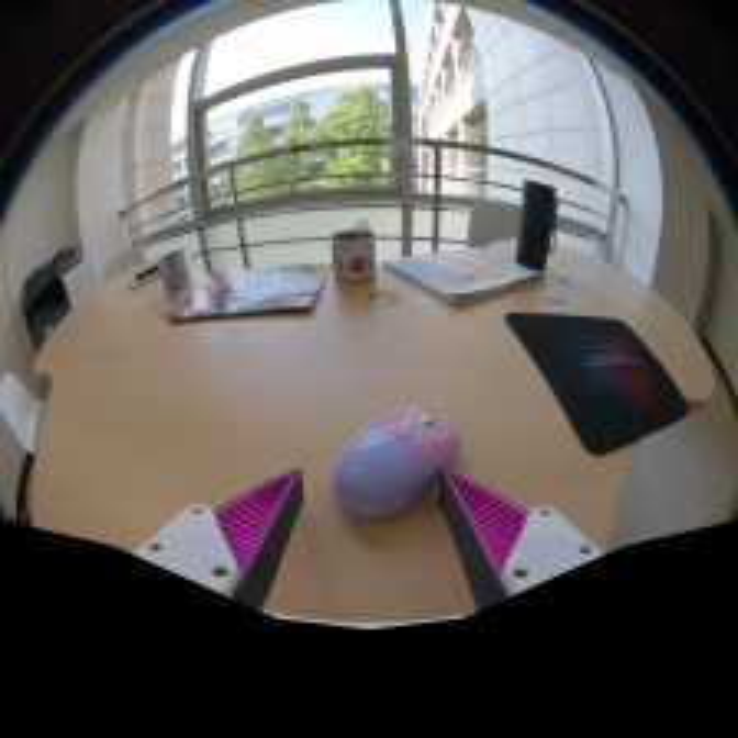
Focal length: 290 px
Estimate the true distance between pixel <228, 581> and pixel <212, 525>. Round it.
about 0.03m
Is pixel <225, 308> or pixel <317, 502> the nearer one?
pixel <317, 502>
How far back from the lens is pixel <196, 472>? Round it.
about 0.20m
